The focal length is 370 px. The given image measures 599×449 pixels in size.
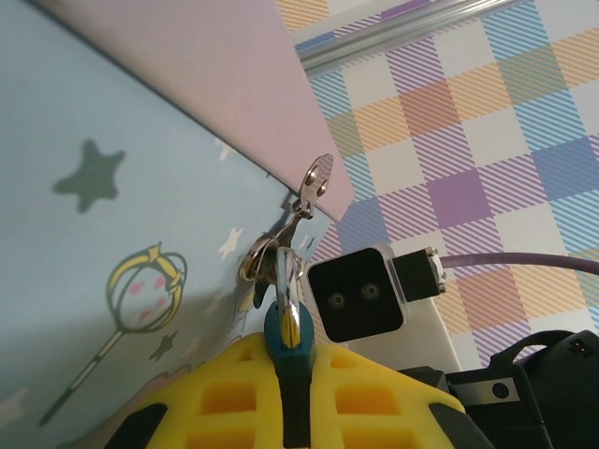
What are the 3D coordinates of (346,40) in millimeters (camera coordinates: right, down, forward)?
(100, -351, 692)

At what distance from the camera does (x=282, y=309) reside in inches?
3.04

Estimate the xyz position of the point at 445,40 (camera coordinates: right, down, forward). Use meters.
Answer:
(0.279, -0.343, 0.674)

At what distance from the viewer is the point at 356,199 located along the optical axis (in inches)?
26.91

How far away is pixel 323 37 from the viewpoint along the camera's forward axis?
2.249ft

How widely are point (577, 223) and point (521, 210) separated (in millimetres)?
81

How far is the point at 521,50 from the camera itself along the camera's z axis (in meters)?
0.637

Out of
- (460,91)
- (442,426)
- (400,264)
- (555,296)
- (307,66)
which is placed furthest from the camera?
(307,66)

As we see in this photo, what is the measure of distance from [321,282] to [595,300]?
1.968ft

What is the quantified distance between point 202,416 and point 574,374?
0.212 meters

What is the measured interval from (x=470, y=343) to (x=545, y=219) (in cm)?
23.9

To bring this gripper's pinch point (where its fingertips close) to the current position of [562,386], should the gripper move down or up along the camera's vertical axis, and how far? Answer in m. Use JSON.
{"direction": "down", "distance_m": 0.049}

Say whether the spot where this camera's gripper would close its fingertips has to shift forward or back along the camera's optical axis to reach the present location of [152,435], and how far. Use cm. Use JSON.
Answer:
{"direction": "back", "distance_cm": 3.7}

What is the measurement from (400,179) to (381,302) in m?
0.529

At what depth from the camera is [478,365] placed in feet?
1.958

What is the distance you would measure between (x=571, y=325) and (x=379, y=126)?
1.491 ft

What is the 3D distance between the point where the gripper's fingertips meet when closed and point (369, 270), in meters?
0.093

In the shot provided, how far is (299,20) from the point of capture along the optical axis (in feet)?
2.046

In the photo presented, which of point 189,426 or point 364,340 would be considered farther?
point 364,340

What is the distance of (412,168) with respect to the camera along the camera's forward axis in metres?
0.663

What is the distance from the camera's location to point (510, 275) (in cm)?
60.1

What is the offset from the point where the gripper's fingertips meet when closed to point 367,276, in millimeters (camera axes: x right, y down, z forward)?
(35, -11, 85)

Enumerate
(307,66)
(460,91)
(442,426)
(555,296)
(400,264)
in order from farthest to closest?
(307,66) > (460,91) > (555,296) > (400,264) > (442,426)

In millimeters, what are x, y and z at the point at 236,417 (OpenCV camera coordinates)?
(-10, 32, 61)

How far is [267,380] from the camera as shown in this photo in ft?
0.235

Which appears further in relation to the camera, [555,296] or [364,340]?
[555,296]

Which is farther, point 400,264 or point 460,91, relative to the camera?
point 460,91
